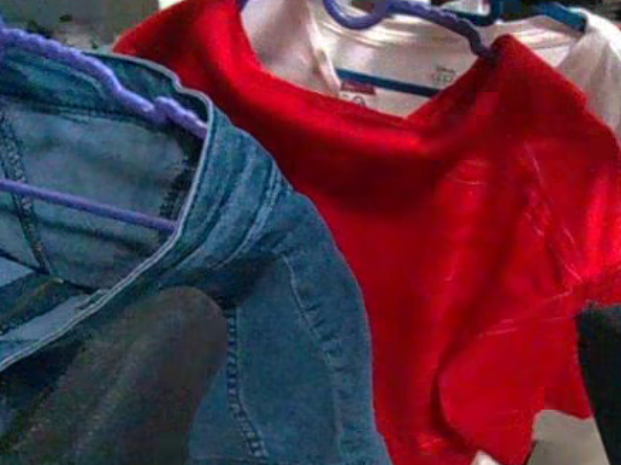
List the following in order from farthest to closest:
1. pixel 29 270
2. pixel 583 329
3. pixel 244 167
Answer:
1. pixel 29 270
2. pixel 244 167
3. pixel 583 329

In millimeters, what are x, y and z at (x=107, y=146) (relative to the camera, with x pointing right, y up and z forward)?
(-98, 41, 288)

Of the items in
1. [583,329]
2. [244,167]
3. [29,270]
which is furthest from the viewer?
[29,270]

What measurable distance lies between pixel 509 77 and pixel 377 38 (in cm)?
9.4

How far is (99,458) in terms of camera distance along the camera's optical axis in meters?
0.062

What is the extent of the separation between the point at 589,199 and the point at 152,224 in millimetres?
246

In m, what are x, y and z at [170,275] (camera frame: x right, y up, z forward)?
(-0.056, -0.018, 0.236)

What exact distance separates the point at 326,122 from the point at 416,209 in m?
0.077

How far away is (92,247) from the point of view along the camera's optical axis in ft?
0.995

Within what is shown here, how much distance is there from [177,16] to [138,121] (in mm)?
121

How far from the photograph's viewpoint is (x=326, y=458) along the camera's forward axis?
0.339m

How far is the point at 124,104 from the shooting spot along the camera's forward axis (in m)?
0.274

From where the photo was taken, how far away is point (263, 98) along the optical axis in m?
0.346

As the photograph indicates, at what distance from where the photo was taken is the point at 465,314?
1.212 feet

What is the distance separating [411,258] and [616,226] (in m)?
0.123

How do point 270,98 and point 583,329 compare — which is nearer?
point 583,329

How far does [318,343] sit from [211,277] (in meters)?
0.074

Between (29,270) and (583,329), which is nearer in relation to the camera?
(583,329)

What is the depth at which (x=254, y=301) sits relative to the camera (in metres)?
0.278

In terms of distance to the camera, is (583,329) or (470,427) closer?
(583,329)

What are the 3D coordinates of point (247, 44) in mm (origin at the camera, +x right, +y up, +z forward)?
(-38, 115, 366)

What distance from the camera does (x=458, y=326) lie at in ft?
1.222

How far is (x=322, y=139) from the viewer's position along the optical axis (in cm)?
34.2
